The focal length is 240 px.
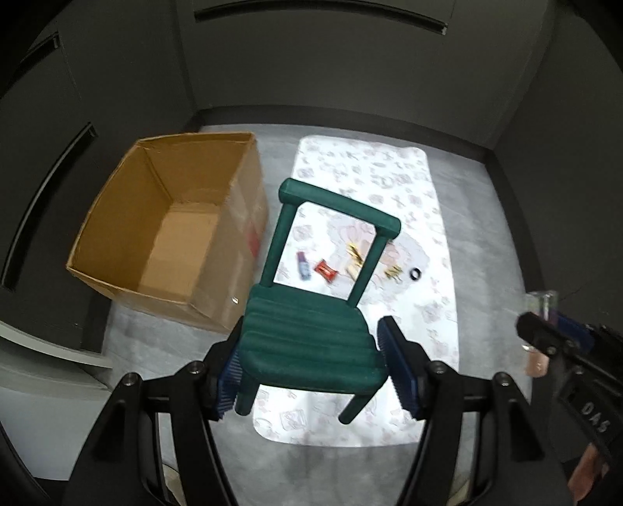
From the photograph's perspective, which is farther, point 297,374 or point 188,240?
point 188,240

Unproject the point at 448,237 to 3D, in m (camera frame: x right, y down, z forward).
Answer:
(0.329, -0.046, 0.518)

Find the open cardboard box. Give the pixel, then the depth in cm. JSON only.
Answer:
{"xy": [171, 230], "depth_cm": 48.4}

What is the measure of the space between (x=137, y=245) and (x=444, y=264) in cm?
68.3

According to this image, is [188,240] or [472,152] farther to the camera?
[472,152]

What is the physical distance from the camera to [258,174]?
0.396 meters

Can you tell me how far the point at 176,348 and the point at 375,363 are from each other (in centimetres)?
43.3

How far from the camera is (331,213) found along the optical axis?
533mm

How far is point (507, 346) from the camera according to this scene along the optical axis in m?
0.392

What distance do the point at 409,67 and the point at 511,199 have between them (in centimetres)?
48.0

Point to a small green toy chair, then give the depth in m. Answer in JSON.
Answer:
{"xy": [312, 335], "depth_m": 0.092}

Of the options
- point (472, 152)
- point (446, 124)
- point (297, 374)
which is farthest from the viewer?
point (472, 152)

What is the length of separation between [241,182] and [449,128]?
2.099ft

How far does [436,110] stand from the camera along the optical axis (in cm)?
52.2

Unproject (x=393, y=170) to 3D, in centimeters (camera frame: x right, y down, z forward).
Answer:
(22.2, -24.1, 61.2)

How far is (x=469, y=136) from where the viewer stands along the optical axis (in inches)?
22.29

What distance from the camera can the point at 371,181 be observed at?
587 mm

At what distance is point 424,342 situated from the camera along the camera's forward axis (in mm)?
407

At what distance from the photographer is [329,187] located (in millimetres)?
569
